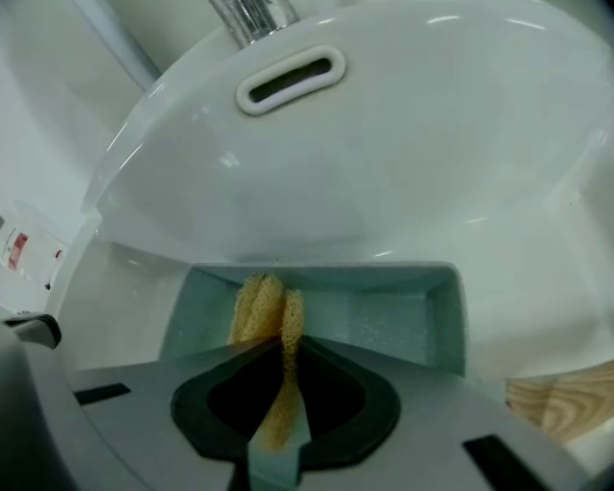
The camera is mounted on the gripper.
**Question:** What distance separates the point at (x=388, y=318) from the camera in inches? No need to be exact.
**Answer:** approx. 4 inches

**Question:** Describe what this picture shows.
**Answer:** A gripper reaches over a white sink toward a pale green rectangular tray with yellowish, rough-textured sponge-like pieces in it.

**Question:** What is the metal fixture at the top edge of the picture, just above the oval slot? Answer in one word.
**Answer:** Faucet

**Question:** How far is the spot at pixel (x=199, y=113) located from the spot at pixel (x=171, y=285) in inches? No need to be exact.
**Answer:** approx. 8 inches

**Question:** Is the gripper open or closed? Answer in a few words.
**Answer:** Closed around a spongy piece

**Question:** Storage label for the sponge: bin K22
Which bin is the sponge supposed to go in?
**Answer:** The sponge should go in bin K22.

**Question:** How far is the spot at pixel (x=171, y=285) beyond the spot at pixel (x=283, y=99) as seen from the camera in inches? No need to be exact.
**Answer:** approx. 5 inches

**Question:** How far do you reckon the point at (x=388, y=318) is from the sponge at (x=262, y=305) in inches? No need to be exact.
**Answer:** approx. 3 inches

